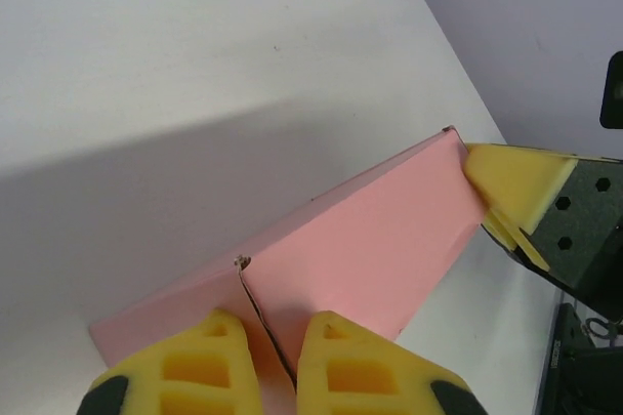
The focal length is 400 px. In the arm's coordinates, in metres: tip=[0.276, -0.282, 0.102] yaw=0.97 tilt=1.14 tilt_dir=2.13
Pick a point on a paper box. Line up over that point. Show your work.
Paper box: pixel (367, 249)
Spot straight below the gripper: (145, 367)
Gap right in the picture ≈ 0.018 m
Gap up in the picture ≈ 0.023 m
Picture right, in the arm's axes = (cos(yaw), sin(yaw)) = (cos(0.97), sin(0.97)) = (0.565, 0.825)
Picture up, in the arm's axes = (-sin(yaw), cos(yaw)) = (-0.825, 0.565)
Move = gap right * picture right + gap up * picture up = 0.018 * (0.565, 0.825) + 0.023 * (-0.825, 0.565) = (-0.009, 0.028) m
Target = tip + move = (0.276, -0.282) + (-0.009, 0.028) = (0.267, -0.254) m
Length of the move = sqrt((-0.009)^2 + 0.028^2) = 0.029 m
Lined up before the move (within 0.02 m)? 0.029 >= 0.02, so no
